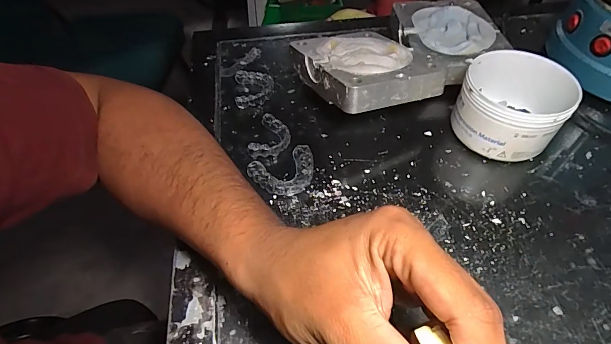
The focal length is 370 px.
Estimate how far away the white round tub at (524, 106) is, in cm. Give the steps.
Opposite edges: (452, 108), (578, 107)
True span ≈ 11.8 cm
Span in the image = √((578 − 452)² + (108 − 107)²) = 126 px
Distance from the camera = focal length × true span / span in the image = 370 × 11.8 / 126 = 34.7 cm
